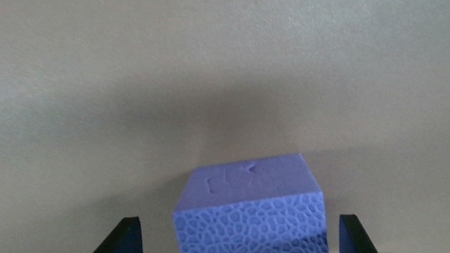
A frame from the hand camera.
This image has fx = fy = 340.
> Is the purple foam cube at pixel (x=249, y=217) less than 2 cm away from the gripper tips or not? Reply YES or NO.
NO
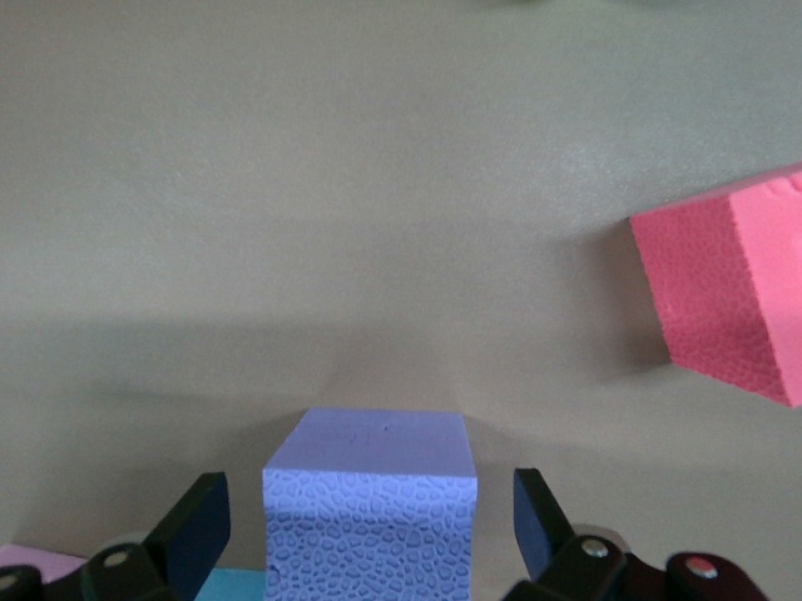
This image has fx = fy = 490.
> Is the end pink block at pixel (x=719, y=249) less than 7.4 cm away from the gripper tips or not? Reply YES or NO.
NO
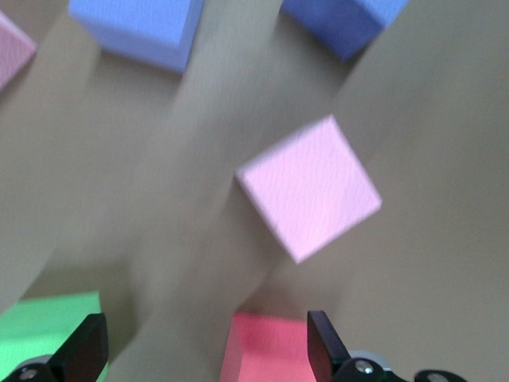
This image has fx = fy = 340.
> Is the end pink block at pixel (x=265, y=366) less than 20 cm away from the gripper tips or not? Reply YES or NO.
YES
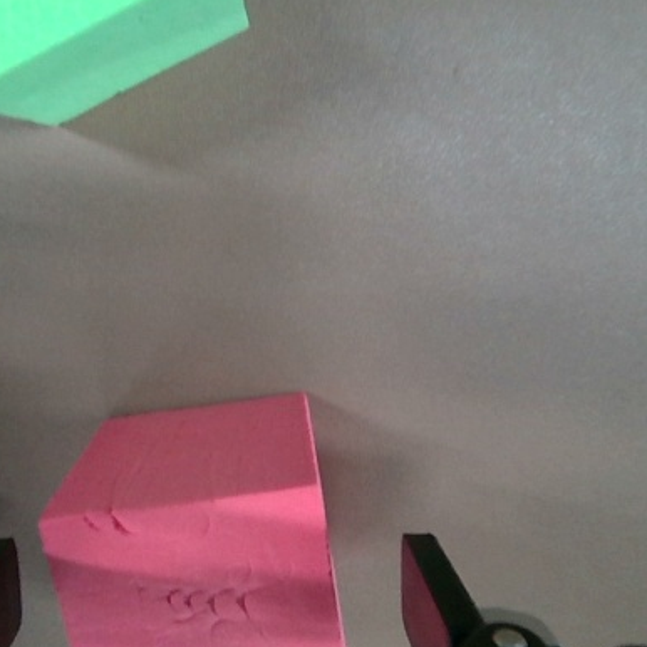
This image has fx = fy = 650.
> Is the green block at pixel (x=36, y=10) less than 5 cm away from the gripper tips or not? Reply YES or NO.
NO
